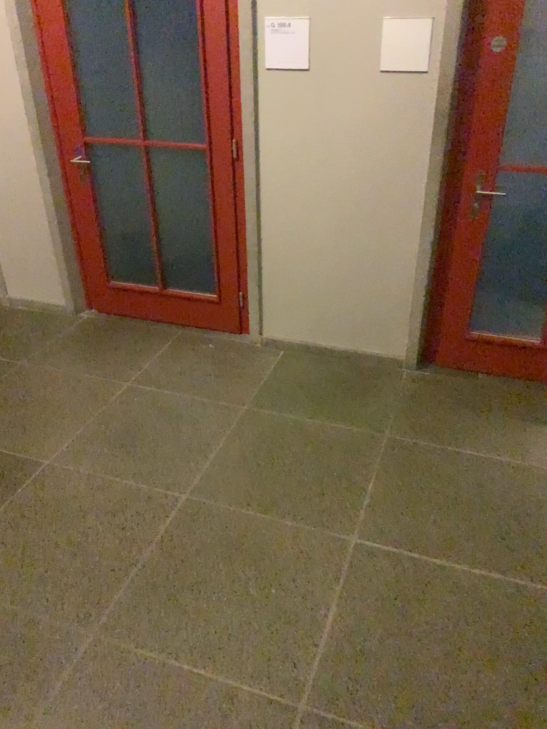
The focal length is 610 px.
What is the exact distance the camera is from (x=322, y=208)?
10.3ft

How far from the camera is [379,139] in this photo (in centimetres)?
288

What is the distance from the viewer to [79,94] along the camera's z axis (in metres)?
3.74

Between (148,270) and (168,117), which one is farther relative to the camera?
(148,270)

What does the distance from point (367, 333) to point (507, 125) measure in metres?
1.25

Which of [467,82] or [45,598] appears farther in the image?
[467,82]

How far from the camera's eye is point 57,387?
3270 millimetres

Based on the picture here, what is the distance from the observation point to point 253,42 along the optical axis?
2.84 metres

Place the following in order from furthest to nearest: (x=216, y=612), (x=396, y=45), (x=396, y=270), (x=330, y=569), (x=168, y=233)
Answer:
1. (x=168, y=233)
2. (x=396, y=270)
3. (x=396, y=45)
4. (x=330, y=569)
5. (x=216, y=612)

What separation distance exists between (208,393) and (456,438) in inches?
50.0

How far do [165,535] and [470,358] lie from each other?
1.90 meters

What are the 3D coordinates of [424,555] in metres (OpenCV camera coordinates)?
(0.57, 0.74, 2.26)

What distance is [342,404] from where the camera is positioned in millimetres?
3092

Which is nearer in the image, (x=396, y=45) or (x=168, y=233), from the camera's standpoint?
(x=396, y=45)

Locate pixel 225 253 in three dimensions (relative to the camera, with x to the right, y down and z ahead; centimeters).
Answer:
(-27, -59, 348)

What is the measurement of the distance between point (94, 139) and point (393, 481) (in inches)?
103

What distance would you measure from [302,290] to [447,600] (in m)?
1.86

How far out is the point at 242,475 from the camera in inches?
105

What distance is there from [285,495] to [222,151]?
1814 mm

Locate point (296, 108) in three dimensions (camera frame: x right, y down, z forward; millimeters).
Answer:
(116, -1199, 2930)

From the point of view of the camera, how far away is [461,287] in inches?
125

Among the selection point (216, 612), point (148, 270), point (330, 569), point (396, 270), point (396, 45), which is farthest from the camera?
point (148, 270)

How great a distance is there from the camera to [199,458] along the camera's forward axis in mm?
2766
